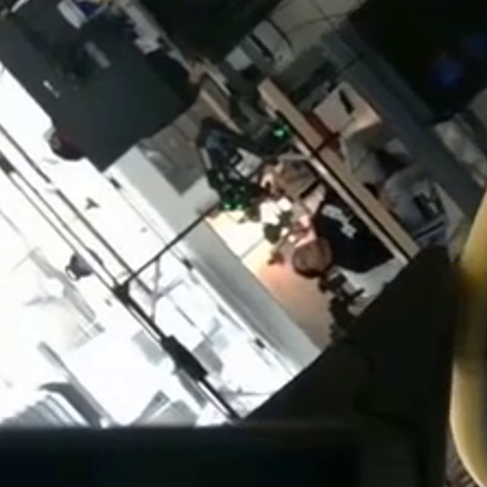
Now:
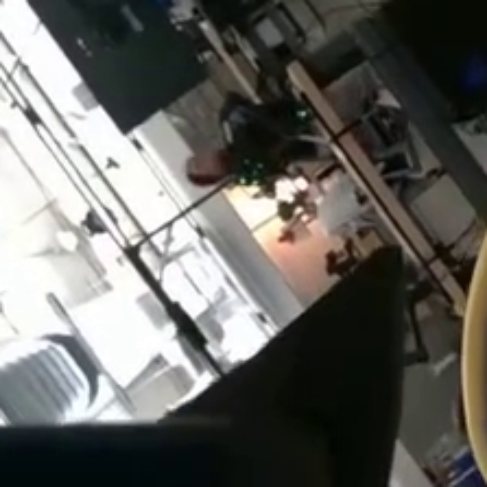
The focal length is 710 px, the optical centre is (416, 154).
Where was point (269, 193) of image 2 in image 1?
[254, 216]
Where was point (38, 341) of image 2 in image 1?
[34, 392]
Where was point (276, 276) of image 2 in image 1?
[269, 300]
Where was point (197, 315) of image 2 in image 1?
[194, 347]
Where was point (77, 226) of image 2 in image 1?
[62, 271]
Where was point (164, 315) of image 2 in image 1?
[160, 351]
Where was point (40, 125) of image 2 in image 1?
[14, 173]
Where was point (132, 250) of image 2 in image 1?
[120, 289]
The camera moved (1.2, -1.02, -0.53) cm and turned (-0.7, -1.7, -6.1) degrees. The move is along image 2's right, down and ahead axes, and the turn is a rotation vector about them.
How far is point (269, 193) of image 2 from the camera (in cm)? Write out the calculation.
Match in image 1: (254, 216)
Lens distortion: small
Corrected for the turn = (254, 216) rotated by (0.7, 1.7, 6.1) degrees = (271, 191)
Parallax in x = 271 − 269 = 2 px, too small to triangulate
Estimated depth ≈ 360.5 cm
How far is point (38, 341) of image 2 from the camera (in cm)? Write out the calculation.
Match in image 1: (34, 392)
Lens distortion: too large to triangulate
Estimated depth ≈ 337.0 cm
